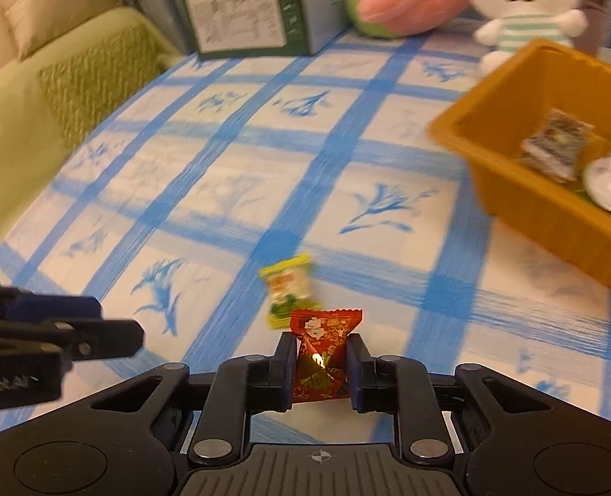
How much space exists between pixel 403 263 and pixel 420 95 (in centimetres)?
20.1

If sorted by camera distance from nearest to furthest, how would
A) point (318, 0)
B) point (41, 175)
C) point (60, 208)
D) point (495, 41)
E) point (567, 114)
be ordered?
point (567, 114), point (495, 41), point (60, 208), point (318, 0), point (41, 175)

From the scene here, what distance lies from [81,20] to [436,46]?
1258mm

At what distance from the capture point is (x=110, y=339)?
143 millimetres

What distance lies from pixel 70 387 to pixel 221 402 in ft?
0.676

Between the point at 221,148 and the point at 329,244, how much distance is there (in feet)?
0.531

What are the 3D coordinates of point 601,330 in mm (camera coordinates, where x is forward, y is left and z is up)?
(158, -169, -46)

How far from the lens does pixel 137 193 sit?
12.57 inches

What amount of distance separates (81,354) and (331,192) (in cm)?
19.7

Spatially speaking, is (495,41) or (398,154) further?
(495,41)

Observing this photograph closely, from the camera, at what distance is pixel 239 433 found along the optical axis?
0.202 ft

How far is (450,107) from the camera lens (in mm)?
197

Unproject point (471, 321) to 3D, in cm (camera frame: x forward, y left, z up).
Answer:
(18.4, -9.0, -4.0)

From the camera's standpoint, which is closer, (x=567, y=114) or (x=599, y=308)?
(x=599, y=308)

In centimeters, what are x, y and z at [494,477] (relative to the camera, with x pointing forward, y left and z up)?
(4.5, -3.0, -3.7)

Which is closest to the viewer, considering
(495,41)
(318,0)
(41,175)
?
(495,41)

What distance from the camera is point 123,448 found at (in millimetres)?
53

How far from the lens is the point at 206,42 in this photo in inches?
18.97

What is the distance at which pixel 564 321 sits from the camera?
0.552 ft

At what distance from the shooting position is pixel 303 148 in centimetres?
30.6

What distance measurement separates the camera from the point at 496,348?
171 millimetres

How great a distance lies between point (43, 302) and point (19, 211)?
1.223 m

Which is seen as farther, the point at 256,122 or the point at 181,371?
the point at 256,122
